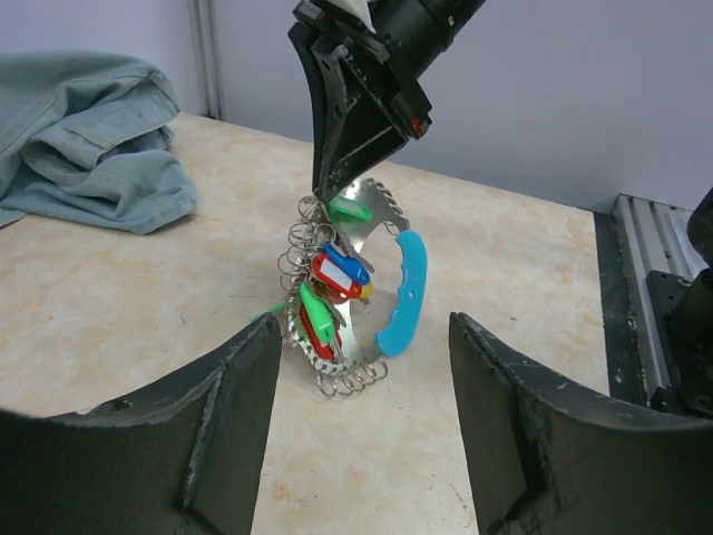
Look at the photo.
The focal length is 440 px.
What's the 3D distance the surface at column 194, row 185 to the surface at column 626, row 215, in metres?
Approx. 0.587 metres
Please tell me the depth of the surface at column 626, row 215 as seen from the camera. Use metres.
Approx. 0.612 metres
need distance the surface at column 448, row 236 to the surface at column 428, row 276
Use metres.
Approx. 0.087 metres
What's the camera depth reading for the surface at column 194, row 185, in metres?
Approx. 0.531 metres
